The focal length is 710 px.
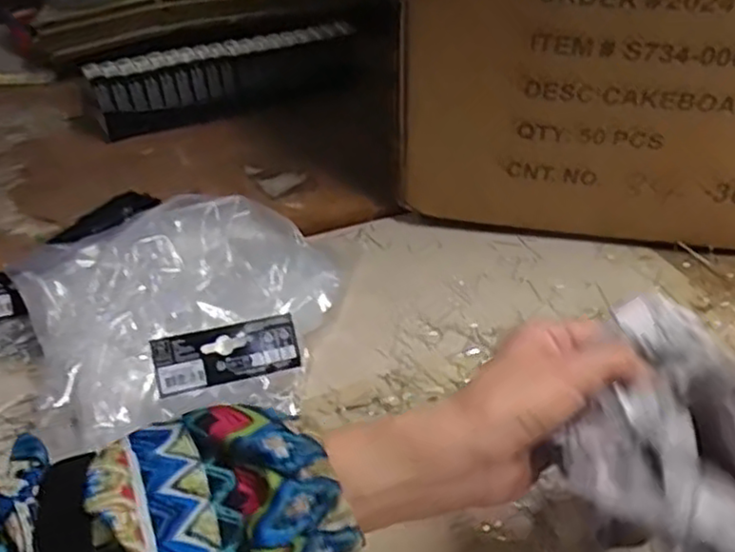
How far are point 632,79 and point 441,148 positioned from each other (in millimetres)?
175

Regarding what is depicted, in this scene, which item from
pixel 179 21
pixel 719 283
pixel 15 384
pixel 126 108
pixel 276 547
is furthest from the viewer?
pixel 179 21

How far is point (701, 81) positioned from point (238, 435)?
448 millimetres

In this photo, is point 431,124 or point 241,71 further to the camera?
point 241,71

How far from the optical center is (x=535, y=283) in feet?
2.103

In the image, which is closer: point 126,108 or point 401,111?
point 401,111

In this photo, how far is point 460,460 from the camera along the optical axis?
12.92 inches

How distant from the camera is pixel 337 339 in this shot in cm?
58.6

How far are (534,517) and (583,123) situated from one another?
12.84 inches

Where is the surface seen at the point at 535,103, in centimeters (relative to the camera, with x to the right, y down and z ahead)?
(14.0, -14.4, 59.1)

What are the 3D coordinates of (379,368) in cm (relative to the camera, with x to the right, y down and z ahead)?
(1.0, 7.2, 55.6)

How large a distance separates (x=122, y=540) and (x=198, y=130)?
2.036 ft

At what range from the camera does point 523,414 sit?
0.329 meters

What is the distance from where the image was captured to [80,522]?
1.012ft

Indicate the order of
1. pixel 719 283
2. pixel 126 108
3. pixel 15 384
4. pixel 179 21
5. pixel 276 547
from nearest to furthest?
pixel 276 547
pixel 15 384
pixel 719 283
pixel 126 108
pixel 179 21

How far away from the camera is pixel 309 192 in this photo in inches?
28.79

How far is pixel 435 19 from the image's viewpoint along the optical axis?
0.594m

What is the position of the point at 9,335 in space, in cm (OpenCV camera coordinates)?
(-28.5, 4.7, 57.2)

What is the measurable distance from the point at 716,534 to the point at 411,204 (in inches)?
18.23

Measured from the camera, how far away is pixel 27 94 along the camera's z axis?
3.083 ft

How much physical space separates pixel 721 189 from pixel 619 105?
4.97 inches

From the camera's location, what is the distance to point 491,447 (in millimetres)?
328

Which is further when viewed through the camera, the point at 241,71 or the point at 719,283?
the point at 241,71
